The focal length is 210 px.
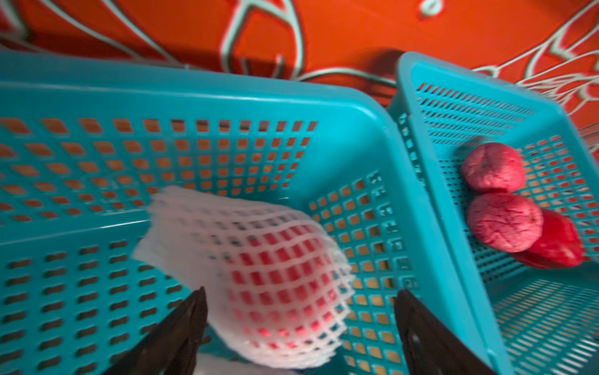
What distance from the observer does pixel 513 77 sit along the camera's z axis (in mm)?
264

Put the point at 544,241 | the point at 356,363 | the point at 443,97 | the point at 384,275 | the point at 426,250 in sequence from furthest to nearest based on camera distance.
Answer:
1. the point at 544,241
2. the point at 443,97
3. the point at 356,363
4. the point at 384,275
5. the point at 426,250

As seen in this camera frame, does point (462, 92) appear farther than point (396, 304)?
Yes

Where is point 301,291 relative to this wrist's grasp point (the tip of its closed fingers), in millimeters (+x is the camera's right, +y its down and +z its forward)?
(-1, 5, 18)

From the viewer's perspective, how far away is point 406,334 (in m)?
0.09

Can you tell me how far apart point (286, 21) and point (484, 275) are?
1.209 ft

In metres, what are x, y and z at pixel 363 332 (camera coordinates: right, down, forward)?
(0.047, 0.109, 0.162)

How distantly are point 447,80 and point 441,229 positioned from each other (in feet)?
0.50

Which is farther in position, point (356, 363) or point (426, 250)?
point (356, 363)

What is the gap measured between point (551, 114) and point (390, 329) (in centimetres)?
39.7

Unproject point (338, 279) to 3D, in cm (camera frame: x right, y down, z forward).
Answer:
(2.1, 5.5, 12.6)

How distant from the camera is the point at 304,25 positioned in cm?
16.8

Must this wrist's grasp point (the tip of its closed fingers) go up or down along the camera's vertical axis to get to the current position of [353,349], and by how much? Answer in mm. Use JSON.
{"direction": "down", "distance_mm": 79}

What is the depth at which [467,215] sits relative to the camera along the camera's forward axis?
0.995 feet

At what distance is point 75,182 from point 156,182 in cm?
3.9

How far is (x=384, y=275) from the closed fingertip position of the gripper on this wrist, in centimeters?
7.6

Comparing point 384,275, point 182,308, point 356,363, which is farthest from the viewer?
point 356,363

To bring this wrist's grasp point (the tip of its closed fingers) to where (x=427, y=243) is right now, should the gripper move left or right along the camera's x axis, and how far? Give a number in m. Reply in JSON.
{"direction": "right", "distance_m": 0.072}

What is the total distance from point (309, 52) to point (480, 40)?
0.556 ft

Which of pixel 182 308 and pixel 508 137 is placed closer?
pixel 182 308

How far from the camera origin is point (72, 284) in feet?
0.43

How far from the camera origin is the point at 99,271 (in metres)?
0.14

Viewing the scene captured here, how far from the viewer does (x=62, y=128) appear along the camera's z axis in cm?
9.4

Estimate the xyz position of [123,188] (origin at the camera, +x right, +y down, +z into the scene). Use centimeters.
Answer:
(-11.8, 0.4, 13.8)

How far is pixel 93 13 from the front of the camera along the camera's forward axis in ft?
0.45

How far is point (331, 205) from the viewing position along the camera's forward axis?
0.19m

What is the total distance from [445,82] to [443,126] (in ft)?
0.28
